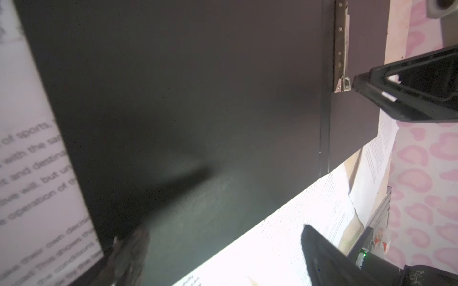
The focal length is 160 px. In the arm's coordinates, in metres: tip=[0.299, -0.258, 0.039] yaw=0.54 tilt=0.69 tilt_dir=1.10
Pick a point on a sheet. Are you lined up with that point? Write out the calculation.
Sheet: at (376, 152)
Spot straight below the gripper: (199, 212)
Offset right in the image ≈ 0.443 m
Offset up in the image ≈ -0.004 m
Image right, in the arm's axes = (cos(yaw), sin(yaw)) = (cos(0.54), sin(0.54)) = (0.858, 0.514)
Image up, in the arm's axes = (-sin(yaw), cos(yaw)) = (-0.514, 0.858)
Move = offset right · image right + offset up · image up = 0.443 · (0.858, 0.514) + (-0.004) · (-0.514, 0.858) = (0.382, 0.224) m
Goal = tip + move = (0.299, -0.258) + (0.382, 0.224) = (0.681, -0.034) m
Length of the move = √(0.382² + 0.224²) = 0.443 m
Lined up (within 0.02 m)? 0.443 ≥ 0.02, so no
